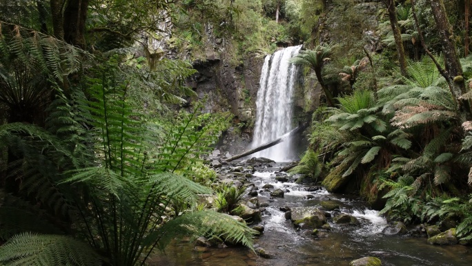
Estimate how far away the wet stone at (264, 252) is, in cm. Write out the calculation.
Edge pixels: (255, 247), (271, 258)
Real size ≈ 24.1 cm
Size in pixels = √((271 − 255)² + (258 − 247)²) = 19 px
Focal length ≈ 310 px
Distance = focal length × real size / size in pixels = 310 × 24.1 / 19 = 393.2 cm
